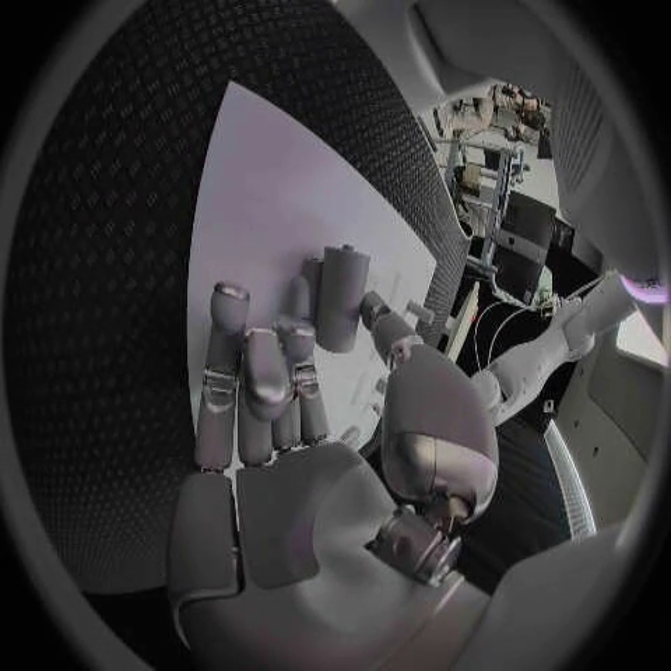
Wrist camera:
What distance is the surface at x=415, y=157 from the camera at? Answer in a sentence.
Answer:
The depth of the surface at x=415, y=157 is 18.3 centimeters.
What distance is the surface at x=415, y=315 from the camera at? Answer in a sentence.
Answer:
The depth of the surface at x=415, y=315 is 26.9 centimeters.
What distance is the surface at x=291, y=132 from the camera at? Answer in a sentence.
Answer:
The depth of the surface at x=291, y=132 is 9.1 centimeters.
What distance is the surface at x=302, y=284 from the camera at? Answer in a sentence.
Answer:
The depth of the surface at x=302, y=284 is 13.0 centimeters.
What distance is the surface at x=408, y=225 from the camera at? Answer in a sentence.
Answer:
The depth of the surface at x=408, y=225 is 22.2 centimeters.
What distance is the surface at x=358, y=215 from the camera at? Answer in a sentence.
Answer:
The depth of the surface at x=358, y=215 is 15.5 centimeters.
